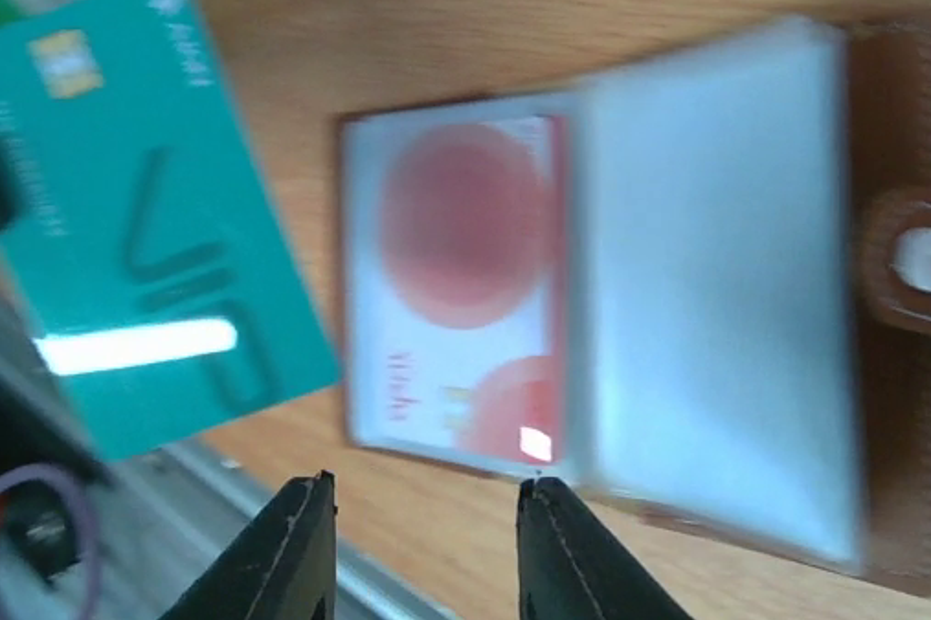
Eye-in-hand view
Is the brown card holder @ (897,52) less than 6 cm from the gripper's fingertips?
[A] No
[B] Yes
A
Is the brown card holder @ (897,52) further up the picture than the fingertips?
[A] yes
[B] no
A
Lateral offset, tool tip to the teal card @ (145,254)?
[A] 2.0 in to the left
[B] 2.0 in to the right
A
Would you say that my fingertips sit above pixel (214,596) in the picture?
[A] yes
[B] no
A
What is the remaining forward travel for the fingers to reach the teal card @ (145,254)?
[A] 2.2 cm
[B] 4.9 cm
B
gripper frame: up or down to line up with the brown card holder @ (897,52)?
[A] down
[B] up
B
